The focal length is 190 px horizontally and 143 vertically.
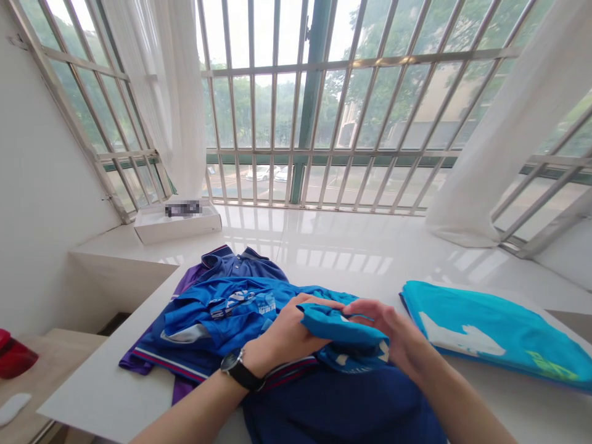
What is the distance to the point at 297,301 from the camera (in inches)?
13.58

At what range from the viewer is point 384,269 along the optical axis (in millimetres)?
1449

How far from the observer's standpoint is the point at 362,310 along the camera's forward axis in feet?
1.082

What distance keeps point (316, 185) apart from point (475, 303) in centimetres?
86.7

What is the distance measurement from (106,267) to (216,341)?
107.1 cm

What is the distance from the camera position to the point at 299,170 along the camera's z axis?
1108 mm

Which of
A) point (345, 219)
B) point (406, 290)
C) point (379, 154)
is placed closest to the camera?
point (406, 290)

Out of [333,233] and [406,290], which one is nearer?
[406,290]

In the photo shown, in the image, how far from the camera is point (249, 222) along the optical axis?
1.320 metres

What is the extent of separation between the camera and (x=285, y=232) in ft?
4.548

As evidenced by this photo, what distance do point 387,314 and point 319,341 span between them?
0.106m

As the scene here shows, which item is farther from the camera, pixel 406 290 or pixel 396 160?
pixel 396 160

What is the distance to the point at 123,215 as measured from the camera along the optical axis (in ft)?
2.874

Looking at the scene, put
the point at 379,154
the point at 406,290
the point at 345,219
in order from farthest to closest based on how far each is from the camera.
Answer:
1. the point at 345,219
2. the point at 379,154
3. the point at 406,290

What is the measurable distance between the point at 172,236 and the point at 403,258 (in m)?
1.384

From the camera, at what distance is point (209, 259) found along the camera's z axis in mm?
512

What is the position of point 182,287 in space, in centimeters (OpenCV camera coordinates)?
(-29.3, 22.5, 44.8)

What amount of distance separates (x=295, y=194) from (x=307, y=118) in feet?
1.679

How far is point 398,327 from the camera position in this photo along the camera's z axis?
28.3cm

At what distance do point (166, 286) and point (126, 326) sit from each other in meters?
0.133

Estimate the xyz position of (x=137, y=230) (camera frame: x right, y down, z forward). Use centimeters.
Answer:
(-65.7, 4.7, 68.6)

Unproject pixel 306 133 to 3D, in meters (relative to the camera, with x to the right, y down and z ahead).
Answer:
(0.044, -0.595, 0.992)

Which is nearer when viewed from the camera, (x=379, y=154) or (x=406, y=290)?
(x=406, y=290)
